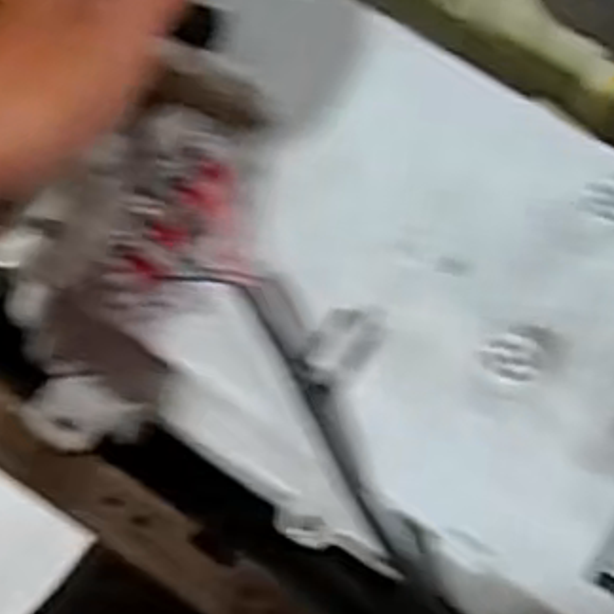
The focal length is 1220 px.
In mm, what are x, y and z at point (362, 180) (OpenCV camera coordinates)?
(19, -44, 420)

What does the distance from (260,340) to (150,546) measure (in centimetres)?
8.8

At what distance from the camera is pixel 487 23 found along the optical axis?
48.5 cm

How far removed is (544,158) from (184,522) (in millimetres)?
179

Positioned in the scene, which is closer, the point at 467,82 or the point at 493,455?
the point at 493,455

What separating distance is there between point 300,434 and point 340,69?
131 millimetres

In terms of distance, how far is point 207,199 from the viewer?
417mm

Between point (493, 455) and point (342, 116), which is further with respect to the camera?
point (342, 116)

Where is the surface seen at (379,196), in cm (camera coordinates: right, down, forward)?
(2.5, -3.8, 41.9)

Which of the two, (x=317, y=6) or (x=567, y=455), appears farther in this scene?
(x=317, y=6)

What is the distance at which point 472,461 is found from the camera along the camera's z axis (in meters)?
0.39

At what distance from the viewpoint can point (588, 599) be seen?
373mm

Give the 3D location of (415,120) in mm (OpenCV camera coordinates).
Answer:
(38, -66, 424)

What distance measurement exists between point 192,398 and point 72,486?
0.06 meters

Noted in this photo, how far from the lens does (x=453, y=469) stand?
388 mm

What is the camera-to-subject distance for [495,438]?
0.39 meters

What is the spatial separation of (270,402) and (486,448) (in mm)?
72

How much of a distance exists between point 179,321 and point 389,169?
3.50 inches

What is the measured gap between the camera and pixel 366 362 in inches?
15.74

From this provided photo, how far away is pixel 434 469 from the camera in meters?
0.39

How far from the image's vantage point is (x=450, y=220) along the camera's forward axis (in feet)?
1.36
